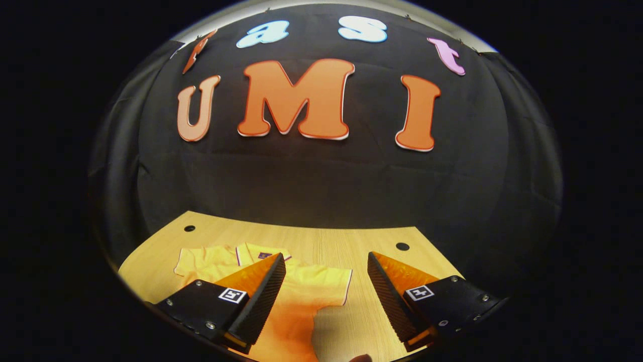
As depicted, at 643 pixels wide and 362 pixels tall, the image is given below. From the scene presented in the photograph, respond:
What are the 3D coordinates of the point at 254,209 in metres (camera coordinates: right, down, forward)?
(-0.257, 0.104, 0.563)

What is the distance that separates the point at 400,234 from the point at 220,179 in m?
0.711

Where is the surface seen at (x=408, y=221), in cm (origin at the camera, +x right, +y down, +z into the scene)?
(36.3, 17.4, 59.5)

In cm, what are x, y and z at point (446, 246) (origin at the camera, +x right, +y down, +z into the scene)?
(68.0, 38.0, 62.5)

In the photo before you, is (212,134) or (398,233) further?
(398,233)

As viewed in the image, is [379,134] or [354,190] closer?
[379,134]

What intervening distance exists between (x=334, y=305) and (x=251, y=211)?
18.46 inches

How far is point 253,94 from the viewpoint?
37.8 cm

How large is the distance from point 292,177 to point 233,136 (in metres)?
0.250

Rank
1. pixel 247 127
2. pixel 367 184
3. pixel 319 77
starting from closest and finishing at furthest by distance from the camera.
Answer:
pixel 319 77 < pixel 247 127 < pixel 367 184

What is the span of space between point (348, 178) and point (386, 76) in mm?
401

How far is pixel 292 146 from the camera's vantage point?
0.460 m

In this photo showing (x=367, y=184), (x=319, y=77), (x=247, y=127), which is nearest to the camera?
(x=319, y=77)

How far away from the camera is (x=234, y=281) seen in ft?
0.264

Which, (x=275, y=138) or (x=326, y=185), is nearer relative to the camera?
(x=275, y=138)

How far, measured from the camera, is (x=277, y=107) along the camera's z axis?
40.2 centimetres

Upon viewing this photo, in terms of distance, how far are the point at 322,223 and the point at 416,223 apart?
0.413m

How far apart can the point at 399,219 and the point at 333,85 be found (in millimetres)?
598

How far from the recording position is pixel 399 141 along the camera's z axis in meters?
0.447

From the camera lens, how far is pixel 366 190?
20.90 inches

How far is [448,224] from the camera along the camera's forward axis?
60.3 cm

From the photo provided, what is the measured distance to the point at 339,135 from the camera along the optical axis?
1.454 ft

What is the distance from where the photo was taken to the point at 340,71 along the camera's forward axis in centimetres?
35.2
